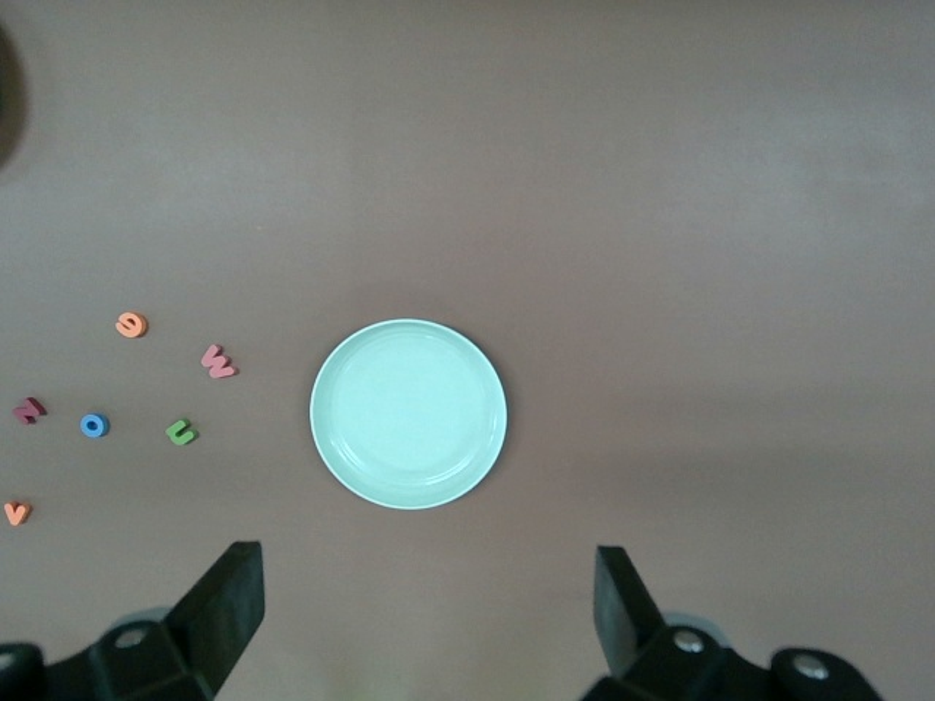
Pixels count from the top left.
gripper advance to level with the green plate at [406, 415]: 424 millimeters
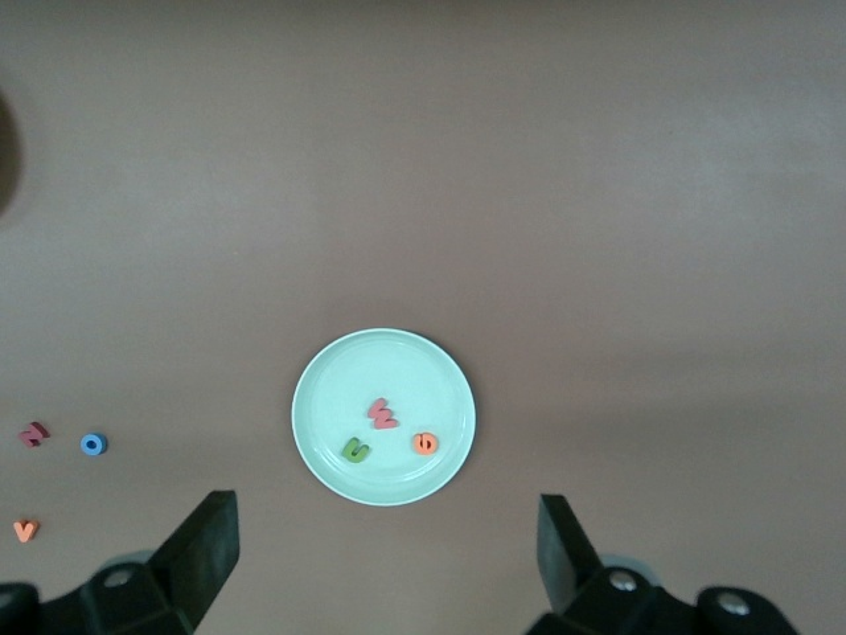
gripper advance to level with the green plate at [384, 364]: 398 millimeters
